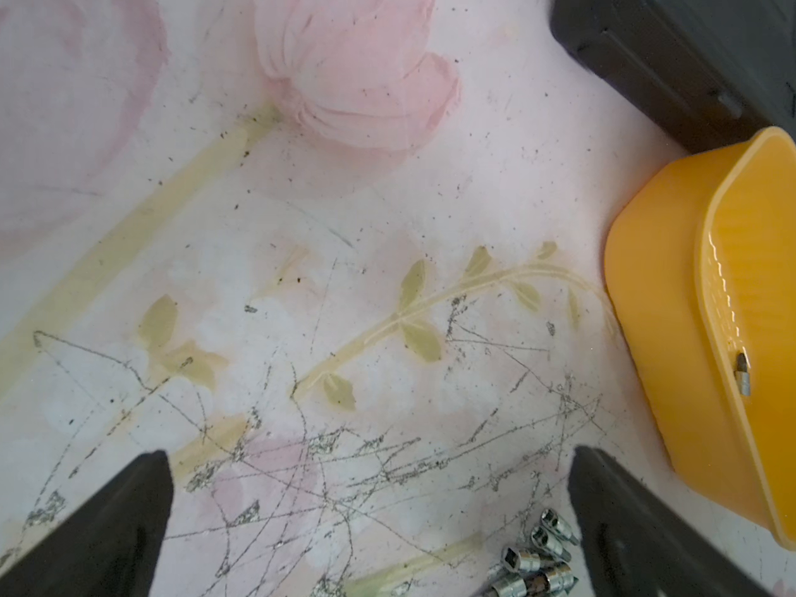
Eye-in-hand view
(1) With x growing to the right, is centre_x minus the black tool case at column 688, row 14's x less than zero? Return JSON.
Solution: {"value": "yes"}
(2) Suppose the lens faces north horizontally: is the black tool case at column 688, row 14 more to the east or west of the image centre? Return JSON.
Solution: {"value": "east"}
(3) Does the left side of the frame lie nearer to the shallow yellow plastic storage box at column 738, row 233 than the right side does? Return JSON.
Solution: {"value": "no"}
